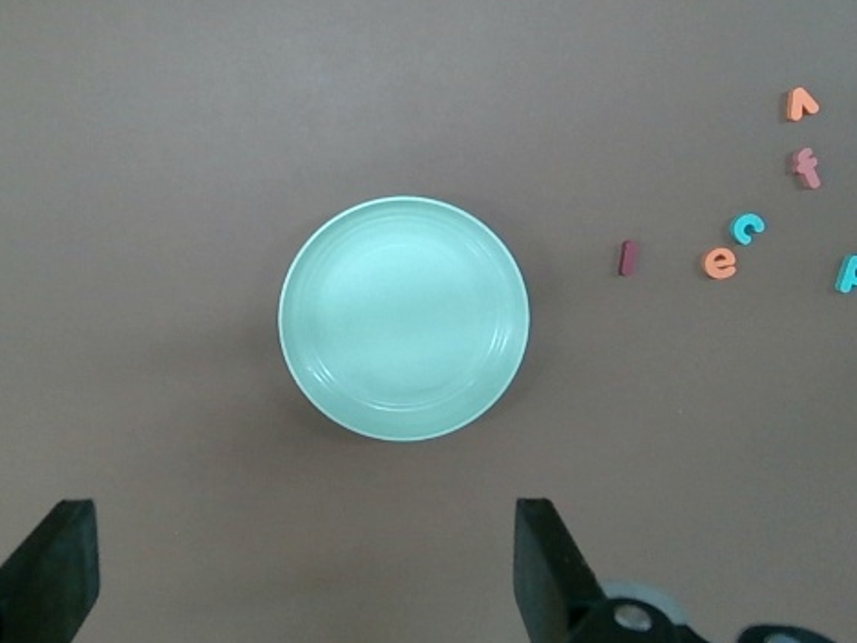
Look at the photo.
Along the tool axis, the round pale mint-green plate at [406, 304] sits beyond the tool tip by 41.2 centimetres.
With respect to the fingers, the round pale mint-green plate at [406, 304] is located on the right.
